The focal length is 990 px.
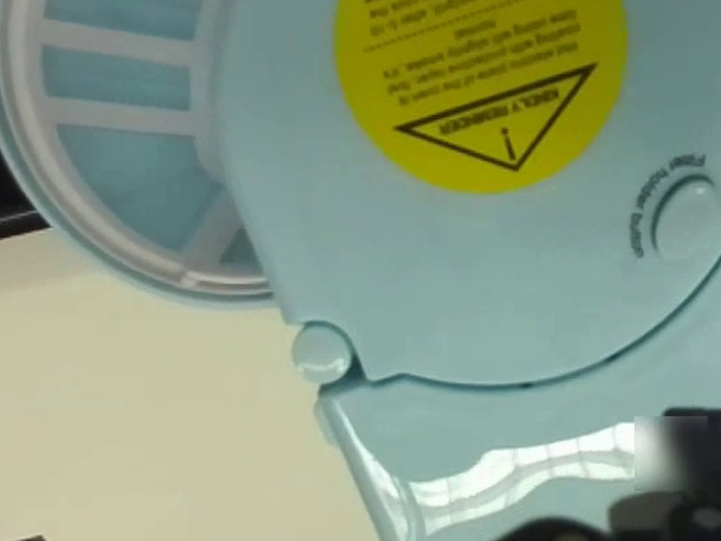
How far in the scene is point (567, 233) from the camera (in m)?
0.227

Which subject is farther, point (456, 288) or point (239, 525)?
point (239, 525)

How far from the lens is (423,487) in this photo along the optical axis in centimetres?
25.3

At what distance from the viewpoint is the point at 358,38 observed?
228 millimetres

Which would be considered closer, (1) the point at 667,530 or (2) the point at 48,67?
(1) the point at 667,530

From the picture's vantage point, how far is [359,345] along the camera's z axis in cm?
24.7

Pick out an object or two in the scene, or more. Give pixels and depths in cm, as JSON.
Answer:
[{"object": "pale blue filter basket", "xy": [140, 75], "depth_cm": 28.7}, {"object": "round pale blue button", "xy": [687, 216], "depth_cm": 21.9}]

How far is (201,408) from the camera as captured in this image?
49.4 cm

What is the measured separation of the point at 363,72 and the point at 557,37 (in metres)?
0.044

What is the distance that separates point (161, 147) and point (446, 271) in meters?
0.098

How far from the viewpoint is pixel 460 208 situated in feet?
0.762

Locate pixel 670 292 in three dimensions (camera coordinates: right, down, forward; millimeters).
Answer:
(72, 5, 224)

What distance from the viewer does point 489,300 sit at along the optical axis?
23.5 centimetres

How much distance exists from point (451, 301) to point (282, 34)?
2.81 inches

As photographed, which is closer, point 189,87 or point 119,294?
point 189,87

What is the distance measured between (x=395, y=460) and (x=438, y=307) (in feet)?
0.141

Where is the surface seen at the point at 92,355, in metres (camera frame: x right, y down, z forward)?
(-0.125, 0.042, 0.498)

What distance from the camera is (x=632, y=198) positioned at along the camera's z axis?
0.222 metres
